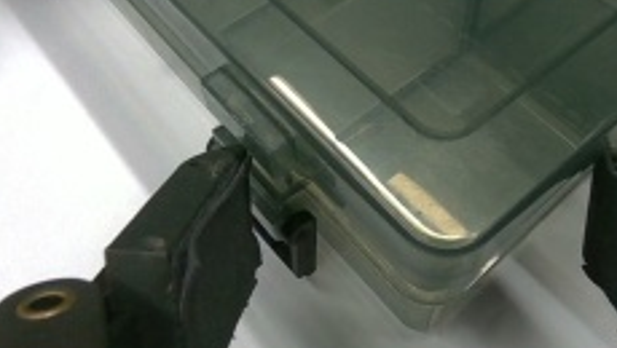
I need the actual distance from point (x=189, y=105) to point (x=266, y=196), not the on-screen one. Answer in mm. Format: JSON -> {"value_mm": 70}
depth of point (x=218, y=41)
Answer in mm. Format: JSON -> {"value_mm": 87}
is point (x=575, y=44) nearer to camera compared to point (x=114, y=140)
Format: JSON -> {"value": true}
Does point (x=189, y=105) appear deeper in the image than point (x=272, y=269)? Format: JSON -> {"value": true}
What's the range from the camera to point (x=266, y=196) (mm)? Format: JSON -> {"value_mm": 92}
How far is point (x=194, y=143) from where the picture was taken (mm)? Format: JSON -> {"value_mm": 148}
